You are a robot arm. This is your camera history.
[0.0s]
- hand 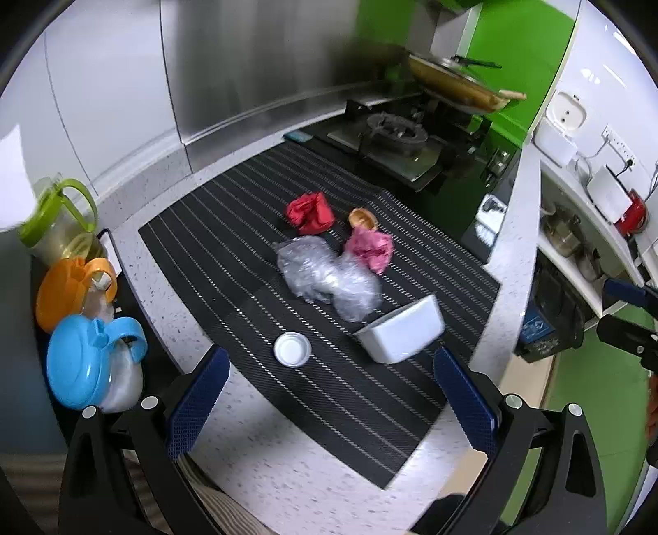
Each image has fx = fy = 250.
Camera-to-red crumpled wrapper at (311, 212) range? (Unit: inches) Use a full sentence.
From the viewpoint of this photo, the red crumpled wrapper at (311, 212) is 10.7 in away.
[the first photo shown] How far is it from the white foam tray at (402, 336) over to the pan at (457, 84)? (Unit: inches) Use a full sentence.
The straight-line distance between the white foam tray at (402, 336) and the pan at (457, 84) is 24.5 in.
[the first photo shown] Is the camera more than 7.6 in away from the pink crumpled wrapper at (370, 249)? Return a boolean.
True
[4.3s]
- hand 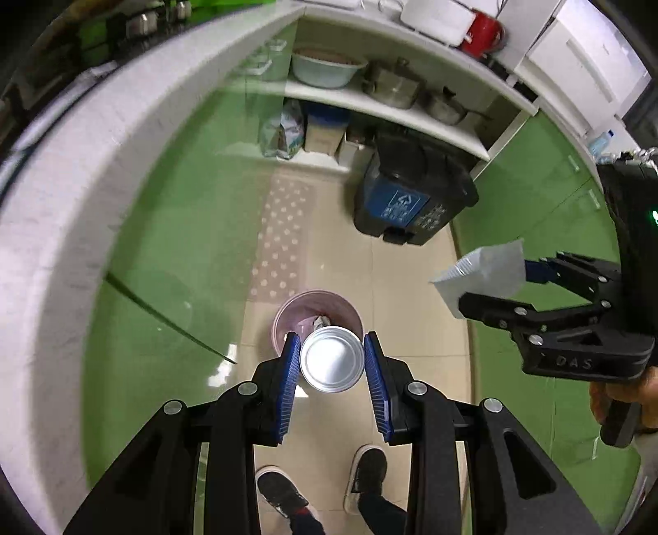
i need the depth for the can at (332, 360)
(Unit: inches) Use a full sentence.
The can at (332, 360) is at a depth of 4.6 in.
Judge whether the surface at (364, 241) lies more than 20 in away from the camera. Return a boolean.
True
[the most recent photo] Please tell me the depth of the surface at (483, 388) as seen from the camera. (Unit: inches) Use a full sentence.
In camera coordinates, the surface at (483, 388) has a depth of 33.1 in.
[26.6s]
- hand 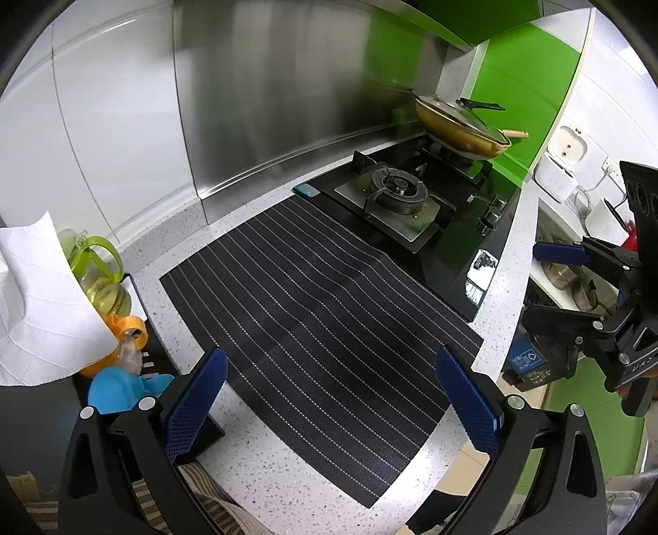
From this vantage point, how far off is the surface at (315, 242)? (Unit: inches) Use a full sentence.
From the lens, the surface at (315, 242) is about 16.0 in away.
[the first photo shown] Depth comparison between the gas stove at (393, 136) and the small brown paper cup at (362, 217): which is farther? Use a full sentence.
Of the gas stove at (393, 136) and the small brown paper cup at (362, 217), the camera is farther from the gas stove.
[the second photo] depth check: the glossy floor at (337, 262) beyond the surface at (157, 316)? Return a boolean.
True
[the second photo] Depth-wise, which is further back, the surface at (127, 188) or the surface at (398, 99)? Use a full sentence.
Between the surface at (127, 188) and the surface at (398, 99), the more distant from the lens is the surface at (398, 99).
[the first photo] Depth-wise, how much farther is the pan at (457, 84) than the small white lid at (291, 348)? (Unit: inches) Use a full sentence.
The depth offset of the pan at (457, 84) relative to the small white lid at (291, 348) is 7.8 in.
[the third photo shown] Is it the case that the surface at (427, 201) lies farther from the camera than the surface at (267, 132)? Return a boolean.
True
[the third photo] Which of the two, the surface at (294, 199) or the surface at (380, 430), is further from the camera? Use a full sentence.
Comparing the surface at (294, 199) with the surface at (380, 430), the object at greater depth is the surface at (294, 199).
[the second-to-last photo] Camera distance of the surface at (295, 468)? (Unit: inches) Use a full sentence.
The surface at (295, 468) lies at roughly 25.6 in from the camera.
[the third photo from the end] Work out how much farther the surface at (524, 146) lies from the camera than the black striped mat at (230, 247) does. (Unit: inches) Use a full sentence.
The surface at (524, 146) is more remote from the camera than the black striped mat at (230, 247) by 15.6 in.
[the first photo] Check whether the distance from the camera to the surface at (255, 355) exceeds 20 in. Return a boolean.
False
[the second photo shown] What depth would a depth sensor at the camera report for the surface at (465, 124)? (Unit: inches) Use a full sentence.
From where the picture was taken, the surface at (465, 124) is about 37.5 in away.
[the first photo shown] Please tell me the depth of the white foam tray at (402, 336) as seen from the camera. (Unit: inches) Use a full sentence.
The camera sees the white foam tray at (402, 336) at a depth of 7.9 in.
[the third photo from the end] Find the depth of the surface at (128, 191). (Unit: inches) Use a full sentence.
The surface at (128, 191) appears at a camera distance of 10.2 in.
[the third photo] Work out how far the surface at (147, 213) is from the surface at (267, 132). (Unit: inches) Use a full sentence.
Taking depth into account, the surface at (147, 213) and the surface at (267, 132) are 9.6 in apart.
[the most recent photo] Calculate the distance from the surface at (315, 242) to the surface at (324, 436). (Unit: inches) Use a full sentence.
The surface at (324, 436) lies at a distance from the surface at (315, 242) of about 11.3 in.
